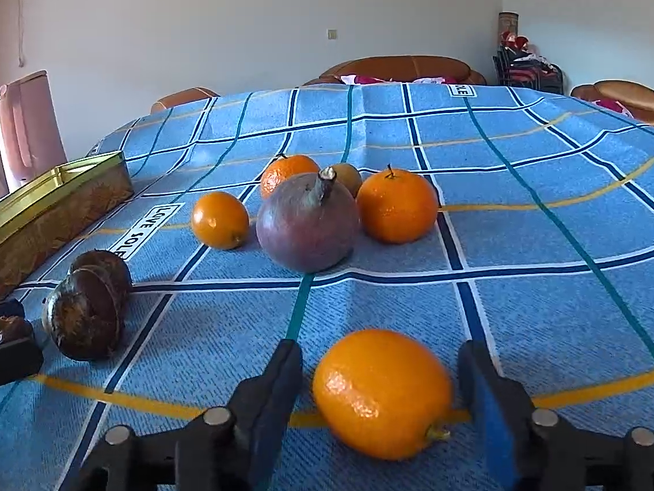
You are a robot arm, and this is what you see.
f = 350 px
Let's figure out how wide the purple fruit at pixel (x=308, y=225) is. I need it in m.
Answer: I'd estimate 0.05 meters.
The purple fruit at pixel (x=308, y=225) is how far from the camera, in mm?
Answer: About 159 millimeters.
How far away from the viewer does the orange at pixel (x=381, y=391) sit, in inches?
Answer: Roughly 3 inches from the viewpoint.
